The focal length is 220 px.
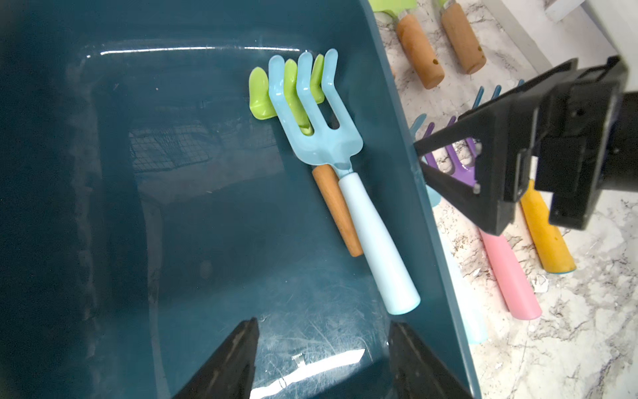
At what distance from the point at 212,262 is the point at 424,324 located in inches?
6.60

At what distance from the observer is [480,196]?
126 millimetres

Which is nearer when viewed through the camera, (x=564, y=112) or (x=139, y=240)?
(x=564, y=112)

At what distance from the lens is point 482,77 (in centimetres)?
29.6

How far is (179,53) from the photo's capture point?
0.631 ft

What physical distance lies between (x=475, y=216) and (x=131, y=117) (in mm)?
256

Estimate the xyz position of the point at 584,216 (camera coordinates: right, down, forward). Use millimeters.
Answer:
(126, 6, 107)

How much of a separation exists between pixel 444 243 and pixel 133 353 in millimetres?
278

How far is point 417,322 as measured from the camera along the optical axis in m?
0.17

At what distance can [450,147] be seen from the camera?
258 mm

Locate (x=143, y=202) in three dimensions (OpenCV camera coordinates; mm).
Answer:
(-136, -1, 170)

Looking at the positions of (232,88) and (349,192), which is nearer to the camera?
(349,192)

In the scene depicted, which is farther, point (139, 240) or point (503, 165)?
point (139, 240)

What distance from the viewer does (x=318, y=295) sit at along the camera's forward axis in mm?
192

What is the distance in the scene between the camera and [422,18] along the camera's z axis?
291 millimetres

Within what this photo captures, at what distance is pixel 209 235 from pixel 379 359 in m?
0.17

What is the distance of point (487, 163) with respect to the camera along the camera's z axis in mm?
115

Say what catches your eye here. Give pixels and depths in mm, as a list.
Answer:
- light blue hand rake [318,117]: 192 mm
- wooden handle [336,207]: 189 mm
